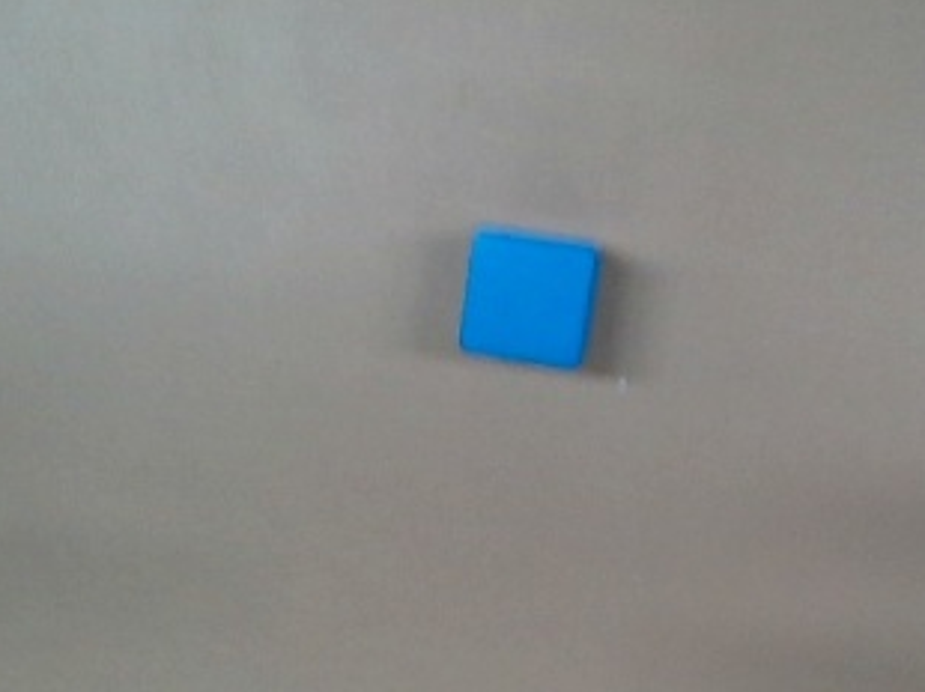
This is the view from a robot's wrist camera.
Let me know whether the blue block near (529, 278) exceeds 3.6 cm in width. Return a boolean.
true
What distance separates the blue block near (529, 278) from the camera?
47.1 cm, roughly.
